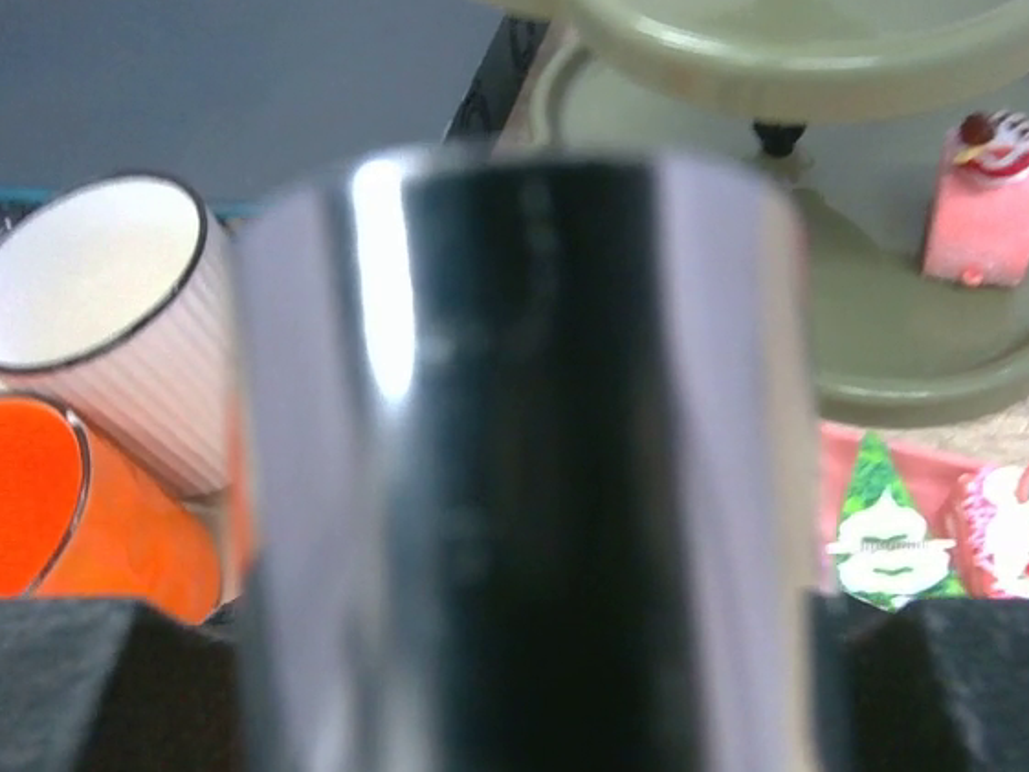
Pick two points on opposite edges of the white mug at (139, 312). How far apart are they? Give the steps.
Physical span ≈ 7.7 cm
Edges: (77, 409), (206, 209)
Span in the image = √((206 − 77)² + (409 − 209)²) = 238 px
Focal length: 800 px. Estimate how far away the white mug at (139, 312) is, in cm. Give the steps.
Depth = focal length × physical span / span in the image = 800 × 7.7 / 238 = 25.9 cm
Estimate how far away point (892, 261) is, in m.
0.319
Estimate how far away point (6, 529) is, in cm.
27.1
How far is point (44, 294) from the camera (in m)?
0.275
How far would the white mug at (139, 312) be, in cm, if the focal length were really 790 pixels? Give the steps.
Depth = focal length × physical span / span in the image = 790 × 7.7 / 238 = 25.6 cm
